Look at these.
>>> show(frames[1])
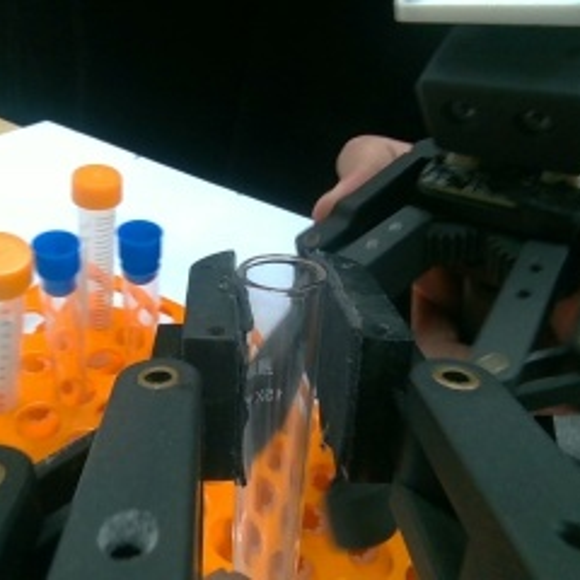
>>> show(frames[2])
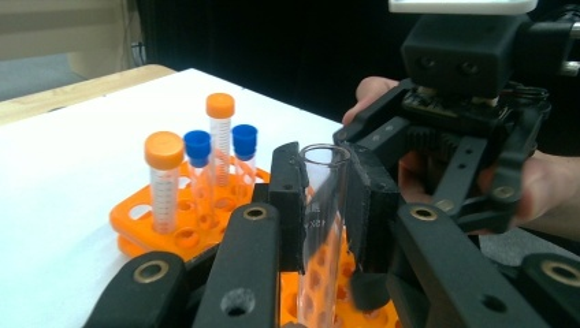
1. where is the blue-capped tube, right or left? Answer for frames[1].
left
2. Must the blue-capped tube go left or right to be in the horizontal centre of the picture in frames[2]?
right
